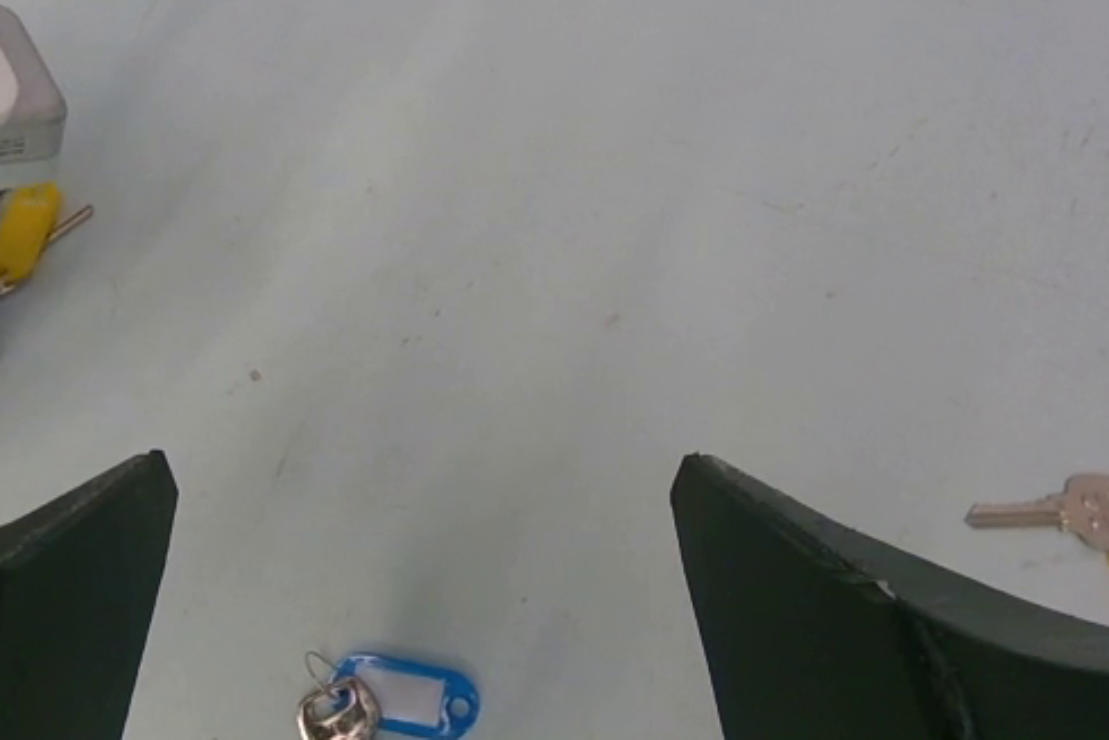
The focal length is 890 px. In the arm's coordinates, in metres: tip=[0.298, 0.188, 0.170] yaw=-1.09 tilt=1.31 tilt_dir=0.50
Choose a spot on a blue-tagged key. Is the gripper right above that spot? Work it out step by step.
Blue-tagged key: at (426, 702)
Where the gripper would land: (475, 616)
Gap right in the image ≈ -0.016 m
Gap up in the image ≈ -0.027 m
Image right, in the arm's axes = (cos(yaw), sin(yaw)) = (cos(-1.09), sin(-1.09)) = (0.462, -0.887)
Image up, in the arm's axes = (-sin(yaw), cos(yaw)) = (0.887, 0.462)
Move = gap right × image right + gap up × image up = -0.016 × (0.462, -0.887) + (-0.027) × (0.887, 0.462) = (-0.031, 0.002) m
New position = tip + move = (0.298, 0.188) + (-0.031, 0.002) = (0.267, 0.190) m
Length of the move = √((-0.031)² + 0.002²) = 0.031 m
Lined up (within 0.02 m)? 0.031 ≥ 0.02, so no
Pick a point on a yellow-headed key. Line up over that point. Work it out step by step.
Yellow-headed key: at (28, 220)
Where the gripper would land: (475, 616)
Gap right in the image ≈ -0.177 m
Gap up in the image ≈ 0.159 m
Image right, in the arm's axes = (cos(yaw), sin(yaw)) = (cos(-1.09), sin(-1.09)) = (0.462, -0.887)
Image up, in the arm's axes = (-sin(yaw), cos(yaw)) = (0.887, 0.462)
Move = gap right × image right + gap up × image up = -0.177 × (0.462, -0.887) + 0.159 × (0.887, 0.462) = (0.059, 0.230) m
New position = tip + move = (0.298, 0.188) + (0.059, 0.230) = (0.357, 0.418) m
Length of the move = √(0.059² + 0.230²) = 0.237 m
Lined up before the move (within 0.02 m)? 0.237 ≥ 0.02, so no
